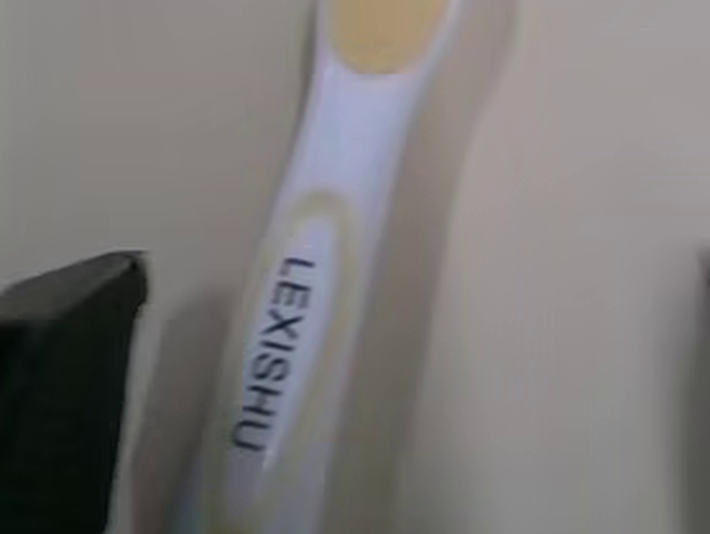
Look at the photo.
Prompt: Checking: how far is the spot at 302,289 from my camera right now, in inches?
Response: About 3.9in.

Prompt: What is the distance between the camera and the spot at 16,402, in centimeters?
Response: Somewhere near 7.0cm.

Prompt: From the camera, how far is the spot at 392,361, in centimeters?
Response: Depth: 10.6cm.

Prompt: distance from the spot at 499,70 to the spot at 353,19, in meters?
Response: Looks like 0.020m.

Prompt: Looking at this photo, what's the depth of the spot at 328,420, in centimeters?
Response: The depth is 9.5cm.

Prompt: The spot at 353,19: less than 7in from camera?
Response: yes

